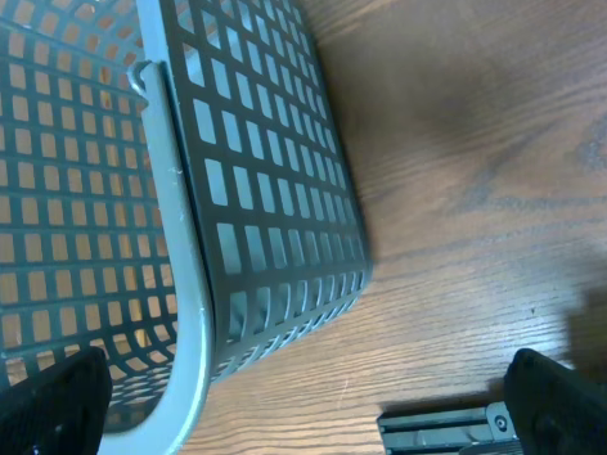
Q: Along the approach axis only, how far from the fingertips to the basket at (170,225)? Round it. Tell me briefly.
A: About 8 centimetres.
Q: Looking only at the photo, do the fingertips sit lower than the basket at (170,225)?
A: Yes.
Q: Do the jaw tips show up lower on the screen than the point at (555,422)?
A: No.
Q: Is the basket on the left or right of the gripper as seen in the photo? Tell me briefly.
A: left
